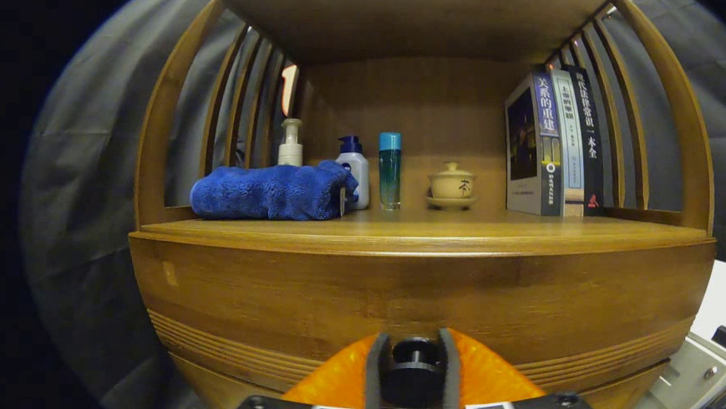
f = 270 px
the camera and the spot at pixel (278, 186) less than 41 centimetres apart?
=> Yes
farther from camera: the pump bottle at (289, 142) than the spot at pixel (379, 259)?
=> Yes
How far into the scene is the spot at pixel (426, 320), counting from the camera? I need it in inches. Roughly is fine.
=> Depth: 6 inches.
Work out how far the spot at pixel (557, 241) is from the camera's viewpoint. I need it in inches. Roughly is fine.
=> The spot at pixel (557, 241) sits about 6 inches away.
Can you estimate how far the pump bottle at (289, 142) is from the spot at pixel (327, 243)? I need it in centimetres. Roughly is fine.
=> Just about 36 centimetres.
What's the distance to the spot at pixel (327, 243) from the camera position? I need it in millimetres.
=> Depth: 173 millimetres.
